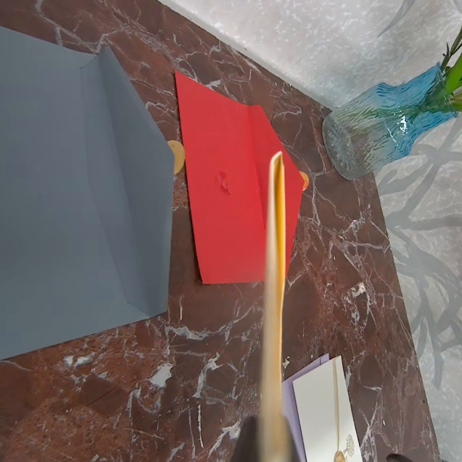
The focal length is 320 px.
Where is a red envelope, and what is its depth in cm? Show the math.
Location: (231, 141)
Edges: (235, 102), (256, 281)
Size in pixels = √((256 - 235)² + (281 - 102)²) = 180 px
Physical size ≈ 21.8 cm
Depth = focal length × physical size / size in pixels = 320 × 21.8 / 180 = 38.8 cm
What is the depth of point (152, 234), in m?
0.263
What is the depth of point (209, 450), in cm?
28.2
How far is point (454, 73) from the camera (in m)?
0.465
